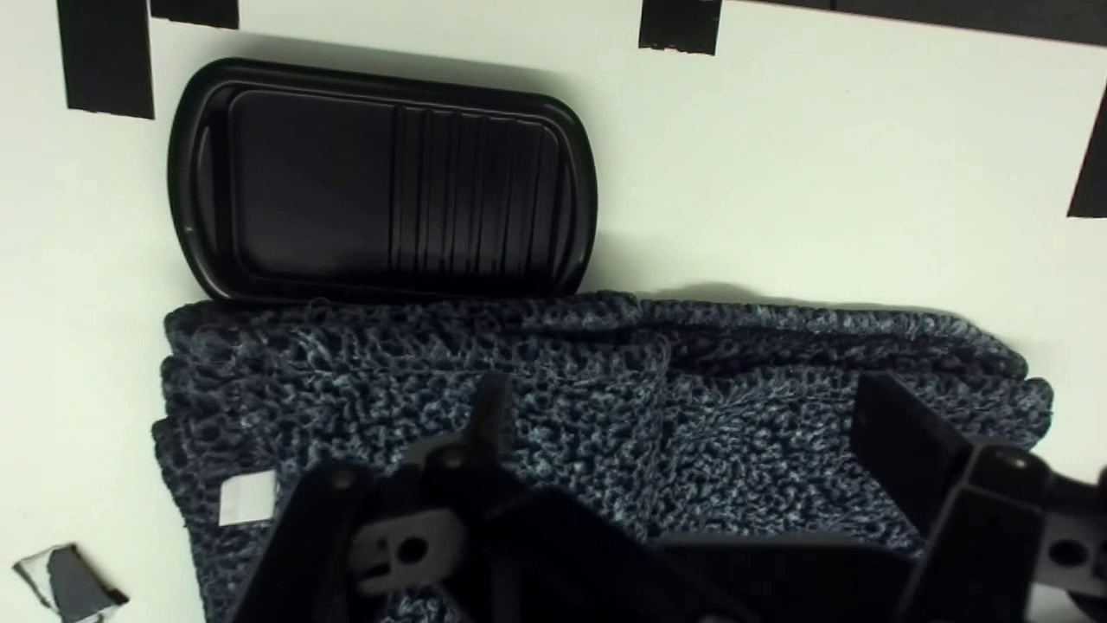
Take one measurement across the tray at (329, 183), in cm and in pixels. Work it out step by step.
Physical span ≈ 26.4 cm
Opposite edges: (167, 179), (595, 179)
Apparent span = 595 − 167 = 428 px
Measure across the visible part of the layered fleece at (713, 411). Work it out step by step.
Physical span ≈ 60.2 cm
Opposite edges: (160, 467), (1041, 379)
Apparent span = √((1041 − 160)² + (467 − 379)²) = 885 px
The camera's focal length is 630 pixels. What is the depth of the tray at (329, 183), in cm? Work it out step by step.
Distance from the camera = focal length × physical span ÷ apparent span = 630 × 26.4 ÷ 428 = 38.9 cm
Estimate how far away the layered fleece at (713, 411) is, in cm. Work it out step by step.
Distance from the camera = focal length × physical span ÷ apparent span = 630 × 60.2 ÷ 885 = 42.9 cm
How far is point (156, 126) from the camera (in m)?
0.407
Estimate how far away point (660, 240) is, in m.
0.455
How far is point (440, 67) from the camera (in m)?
0.408
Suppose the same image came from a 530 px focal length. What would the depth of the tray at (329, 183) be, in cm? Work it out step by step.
Distance from the camera = focal length × physical span ÷ apparent span = 530 × 26.4 ÷ 428 = 32.7 cm
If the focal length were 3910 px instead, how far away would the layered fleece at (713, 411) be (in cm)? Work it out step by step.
Distance from the camera = focal length × physical span ÷ apparent span = 3910 × 60.2 ÷ 885 = 266.0 cm
